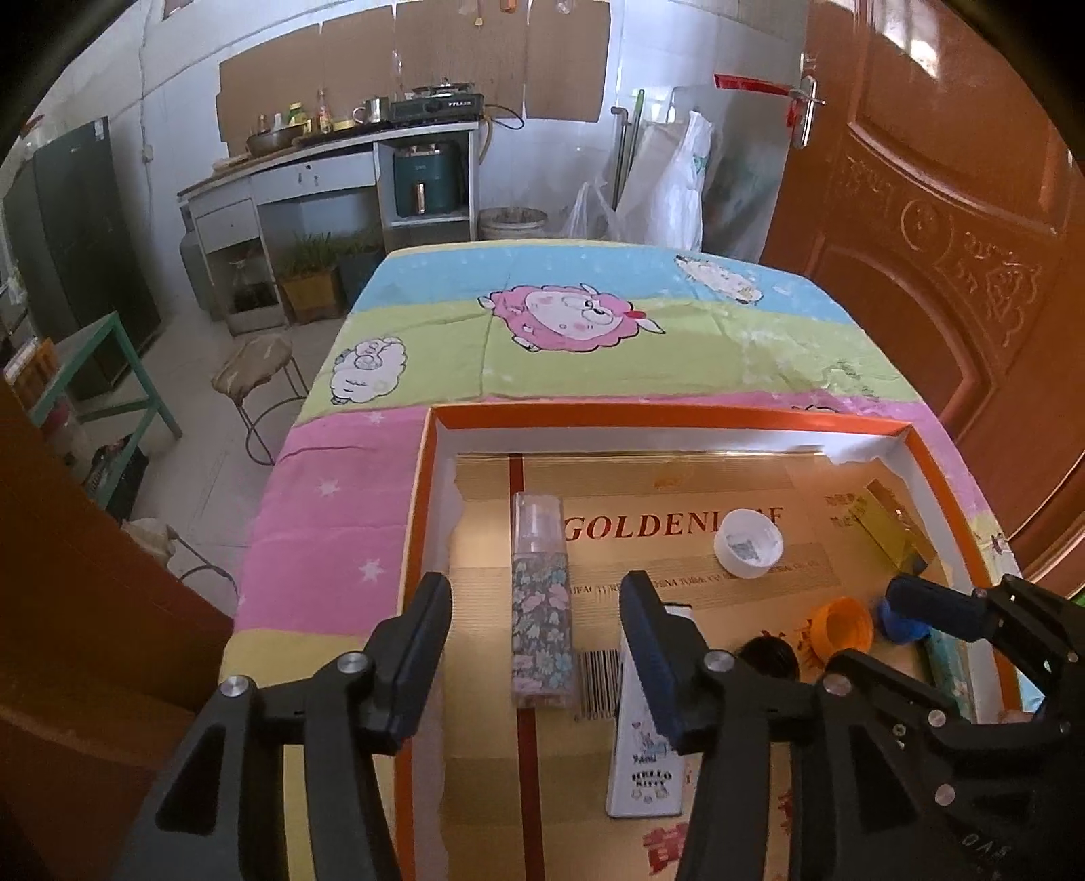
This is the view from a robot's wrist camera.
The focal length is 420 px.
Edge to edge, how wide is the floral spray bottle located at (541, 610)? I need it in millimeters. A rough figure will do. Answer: 19mm
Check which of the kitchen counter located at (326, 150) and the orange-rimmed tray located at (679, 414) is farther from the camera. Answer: the kitchen counter
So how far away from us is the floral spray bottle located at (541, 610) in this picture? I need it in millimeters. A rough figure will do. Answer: 128mm
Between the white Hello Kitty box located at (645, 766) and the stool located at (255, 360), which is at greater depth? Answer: the stool
